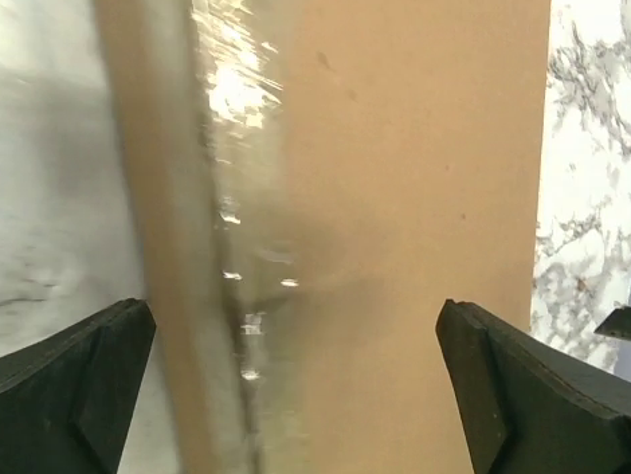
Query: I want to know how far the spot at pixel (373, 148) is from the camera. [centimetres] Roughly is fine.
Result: Approximately 17cm.
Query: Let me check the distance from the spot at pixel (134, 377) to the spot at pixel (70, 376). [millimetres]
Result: Approximately 36mm.
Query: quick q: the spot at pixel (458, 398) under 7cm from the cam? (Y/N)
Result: N.
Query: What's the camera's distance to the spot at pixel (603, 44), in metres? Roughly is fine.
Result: Approximately 0.44m.
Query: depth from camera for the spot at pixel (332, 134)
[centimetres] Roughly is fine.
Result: Approximately 16cm.
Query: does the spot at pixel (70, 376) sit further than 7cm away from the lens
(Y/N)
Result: Y.
